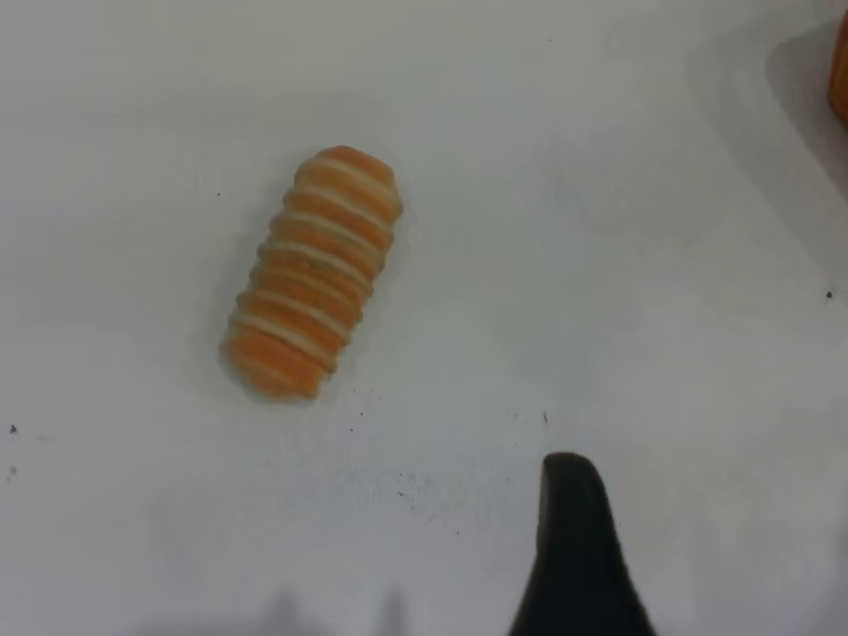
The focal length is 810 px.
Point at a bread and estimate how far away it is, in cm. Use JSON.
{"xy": [322, 255], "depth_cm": 42.0}
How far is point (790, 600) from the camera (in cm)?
44.4
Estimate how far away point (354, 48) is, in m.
0.515
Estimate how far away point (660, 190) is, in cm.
52.2
